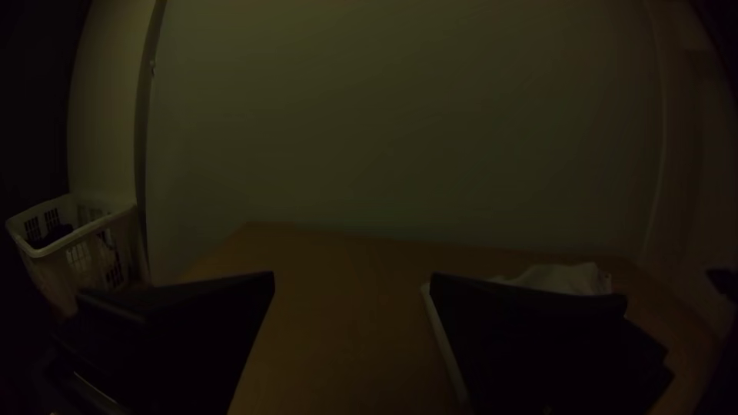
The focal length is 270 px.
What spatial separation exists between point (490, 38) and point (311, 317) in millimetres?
659

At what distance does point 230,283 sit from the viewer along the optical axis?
7.2cm

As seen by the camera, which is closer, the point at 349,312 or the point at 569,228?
the point at 349,312

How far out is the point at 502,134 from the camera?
519 mm

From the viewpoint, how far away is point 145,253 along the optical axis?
66.2 centimetres

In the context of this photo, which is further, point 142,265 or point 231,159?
point 142,265

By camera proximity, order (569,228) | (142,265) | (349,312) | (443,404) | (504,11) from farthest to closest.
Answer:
(142,265), (569,228), (504,11), (349,312), (443,404)

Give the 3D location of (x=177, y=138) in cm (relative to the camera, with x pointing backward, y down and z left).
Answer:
(-55.3, -18.3, 44.4)

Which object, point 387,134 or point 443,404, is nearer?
point 443,404

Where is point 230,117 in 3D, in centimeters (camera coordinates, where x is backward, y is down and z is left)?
(-53.7, -21.4, 27.9)

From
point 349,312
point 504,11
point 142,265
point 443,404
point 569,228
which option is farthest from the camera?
point 142,265

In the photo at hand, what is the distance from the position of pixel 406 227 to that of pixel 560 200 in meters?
0.445

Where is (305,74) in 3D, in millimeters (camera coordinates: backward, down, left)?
(-506, -290, 99)

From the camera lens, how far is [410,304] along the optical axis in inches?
13.24

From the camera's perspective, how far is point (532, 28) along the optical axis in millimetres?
428

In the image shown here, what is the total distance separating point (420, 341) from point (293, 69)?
54.8cm

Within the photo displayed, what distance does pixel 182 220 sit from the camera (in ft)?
2.017

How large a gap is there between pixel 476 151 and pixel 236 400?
0.599 metres

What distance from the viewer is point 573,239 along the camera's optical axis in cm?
57.9

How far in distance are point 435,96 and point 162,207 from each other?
2.464 ft

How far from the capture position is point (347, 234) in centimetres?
55.9

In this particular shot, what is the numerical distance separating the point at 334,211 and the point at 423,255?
0.707 ft

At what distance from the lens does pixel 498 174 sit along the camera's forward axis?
54.5 cm
